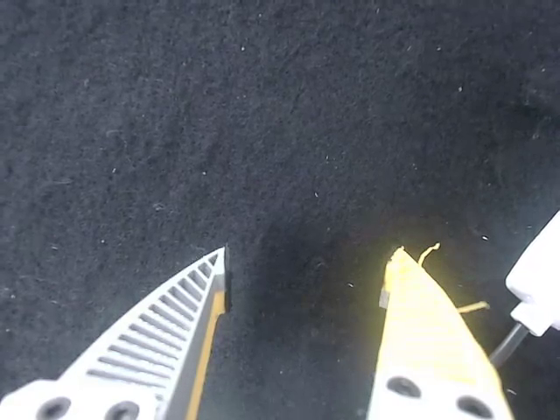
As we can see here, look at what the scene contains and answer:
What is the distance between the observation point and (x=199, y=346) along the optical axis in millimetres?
98

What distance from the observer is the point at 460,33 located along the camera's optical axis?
0.493 ft

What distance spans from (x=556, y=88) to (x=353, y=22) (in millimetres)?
82

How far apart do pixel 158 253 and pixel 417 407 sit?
10.4 cm

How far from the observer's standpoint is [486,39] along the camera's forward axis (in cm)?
15.0

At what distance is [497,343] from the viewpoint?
0.486 ft

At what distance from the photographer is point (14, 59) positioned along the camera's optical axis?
0.145 meters

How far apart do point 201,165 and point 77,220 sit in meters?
0.049

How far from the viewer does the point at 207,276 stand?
12.1 cm

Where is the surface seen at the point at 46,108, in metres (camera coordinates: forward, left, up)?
(0.145, 0.081, 0.035)

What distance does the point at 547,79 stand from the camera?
15.1 cm

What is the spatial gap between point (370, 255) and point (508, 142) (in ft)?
0.221

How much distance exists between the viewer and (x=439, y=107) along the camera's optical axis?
149mm

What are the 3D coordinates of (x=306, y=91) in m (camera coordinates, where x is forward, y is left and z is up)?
(0.148, -0.014, 0.042)

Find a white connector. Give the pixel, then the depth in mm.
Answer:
[538, 272], 140 mm
